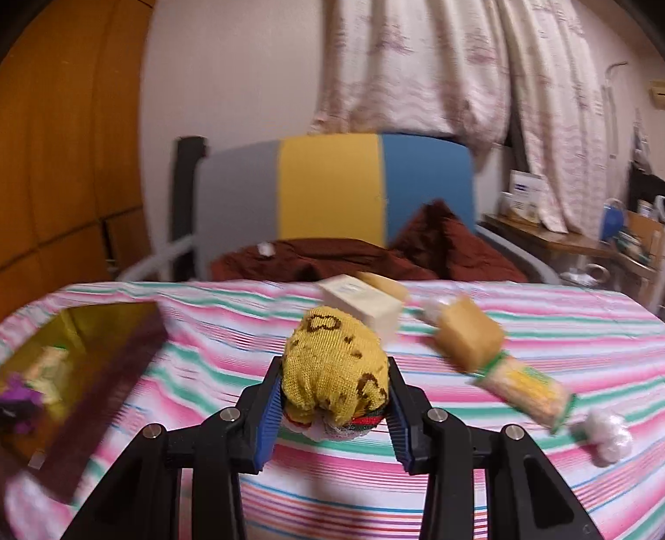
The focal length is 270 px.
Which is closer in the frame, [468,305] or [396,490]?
[396,490]

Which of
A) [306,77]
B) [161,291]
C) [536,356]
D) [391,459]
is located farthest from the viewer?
[306,77]

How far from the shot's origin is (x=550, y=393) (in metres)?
0.17

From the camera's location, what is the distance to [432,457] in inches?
2.27

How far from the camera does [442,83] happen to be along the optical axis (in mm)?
853

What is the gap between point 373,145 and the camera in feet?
3.06

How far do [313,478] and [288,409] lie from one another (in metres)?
0.10

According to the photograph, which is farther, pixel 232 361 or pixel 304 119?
pixel 304 119

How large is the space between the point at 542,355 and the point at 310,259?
2.306 feet

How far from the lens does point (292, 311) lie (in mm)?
373

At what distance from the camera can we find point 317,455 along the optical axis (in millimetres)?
164

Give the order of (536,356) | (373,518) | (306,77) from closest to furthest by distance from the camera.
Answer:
(373,518) < (536,356) < (306,77)

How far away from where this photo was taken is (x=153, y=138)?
1.11 metres

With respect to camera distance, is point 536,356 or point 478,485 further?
point 536,356

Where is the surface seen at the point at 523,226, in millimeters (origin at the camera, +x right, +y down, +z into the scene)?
(826, -208, 937)

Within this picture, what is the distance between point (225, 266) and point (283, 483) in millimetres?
830

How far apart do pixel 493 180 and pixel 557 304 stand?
1060 millimetres

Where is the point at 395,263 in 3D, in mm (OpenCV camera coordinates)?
(143, -15, 598)

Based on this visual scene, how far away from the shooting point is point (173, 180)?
106.9cm

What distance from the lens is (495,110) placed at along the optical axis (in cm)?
83.4

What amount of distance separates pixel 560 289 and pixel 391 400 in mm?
560

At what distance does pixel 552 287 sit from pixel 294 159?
915 mm

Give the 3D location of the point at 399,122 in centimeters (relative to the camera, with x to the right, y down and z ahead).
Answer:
(26.7, -60.3, 94.2)
